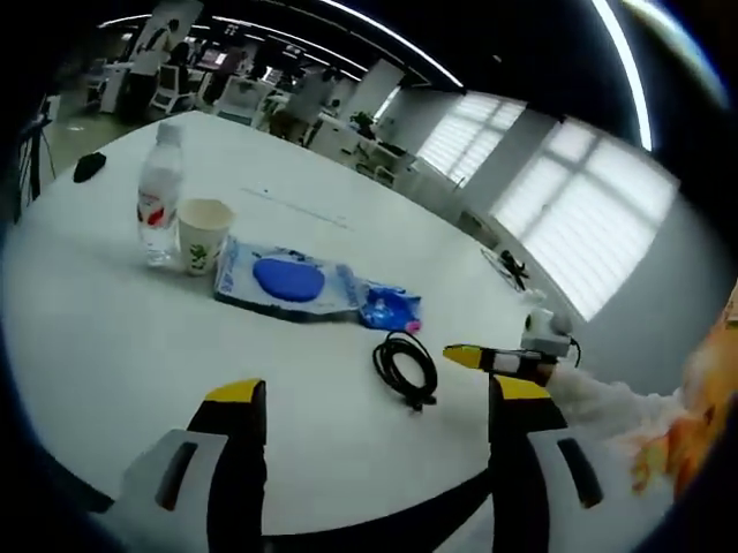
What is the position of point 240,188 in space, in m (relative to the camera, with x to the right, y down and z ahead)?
(-0.300, -0.191, 0.450)

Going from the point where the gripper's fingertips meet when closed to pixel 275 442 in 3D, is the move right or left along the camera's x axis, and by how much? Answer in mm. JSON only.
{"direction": "left", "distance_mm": 95}

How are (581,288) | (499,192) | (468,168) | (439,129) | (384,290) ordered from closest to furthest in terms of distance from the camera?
(384,290) < (581,288) < (499,192) < (468,168) < (439,129)

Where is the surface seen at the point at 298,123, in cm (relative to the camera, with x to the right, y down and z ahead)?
(-91.0, -173.8, 230.4)

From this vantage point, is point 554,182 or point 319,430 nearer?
point 319,430

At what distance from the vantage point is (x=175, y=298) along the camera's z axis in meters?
0.213

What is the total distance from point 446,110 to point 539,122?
2.296 metres

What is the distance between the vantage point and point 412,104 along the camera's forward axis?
16.664ft

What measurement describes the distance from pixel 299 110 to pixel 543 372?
296.0 centimetres

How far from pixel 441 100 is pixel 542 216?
3770 millimetres

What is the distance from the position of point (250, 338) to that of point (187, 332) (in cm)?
7.7

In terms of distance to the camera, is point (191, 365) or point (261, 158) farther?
point (261, 158)

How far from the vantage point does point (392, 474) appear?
0.207 meters

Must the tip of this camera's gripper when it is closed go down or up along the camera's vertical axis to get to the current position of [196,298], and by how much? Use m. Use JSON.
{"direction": "up", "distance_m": 0.022}

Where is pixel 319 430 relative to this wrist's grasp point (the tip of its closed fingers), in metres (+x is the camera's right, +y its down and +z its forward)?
(-0.057, 0.112, 0.089)

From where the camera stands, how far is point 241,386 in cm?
9.1

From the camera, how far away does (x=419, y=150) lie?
440.2 cm

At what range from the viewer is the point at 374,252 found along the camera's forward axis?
0.569 metres

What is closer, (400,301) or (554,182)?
(400,301)

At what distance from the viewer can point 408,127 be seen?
191.60 inches

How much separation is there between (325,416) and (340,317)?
15.7 centimetres

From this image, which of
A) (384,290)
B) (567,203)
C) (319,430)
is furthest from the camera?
(567,203)

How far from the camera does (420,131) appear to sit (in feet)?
14.797

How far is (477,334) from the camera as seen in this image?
566mm

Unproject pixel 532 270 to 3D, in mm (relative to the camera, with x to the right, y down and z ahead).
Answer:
(1548, -51, 2090)

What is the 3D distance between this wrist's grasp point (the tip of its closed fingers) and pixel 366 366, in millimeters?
204

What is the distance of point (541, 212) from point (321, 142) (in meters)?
2.787
